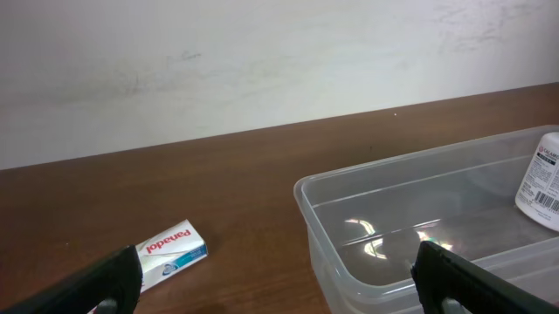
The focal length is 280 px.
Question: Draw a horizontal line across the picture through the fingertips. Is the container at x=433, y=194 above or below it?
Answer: Above.

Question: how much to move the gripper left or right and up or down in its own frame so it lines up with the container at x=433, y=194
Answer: Right: 17.0 cm; down: 10.3 cm.

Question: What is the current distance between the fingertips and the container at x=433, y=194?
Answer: 27.7 cm.

